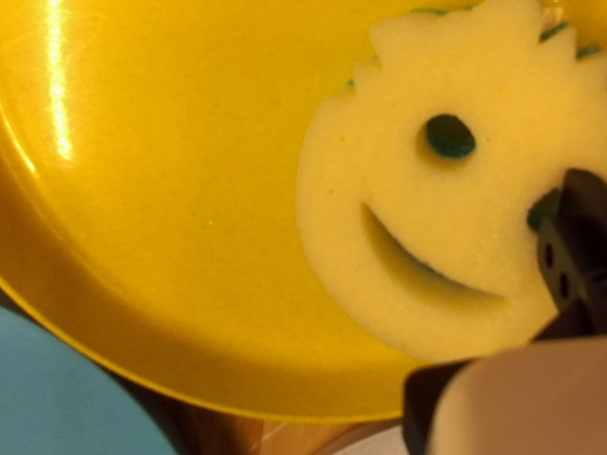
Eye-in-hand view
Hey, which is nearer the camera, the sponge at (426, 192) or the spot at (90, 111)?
sponge at (426, 192)

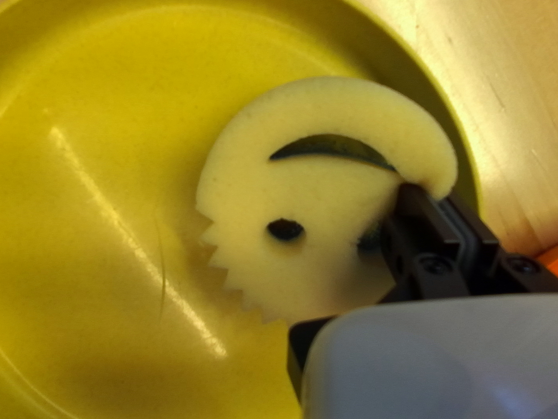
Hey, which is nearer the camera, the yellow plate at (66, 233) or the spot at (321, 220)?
spot at (321, 220)

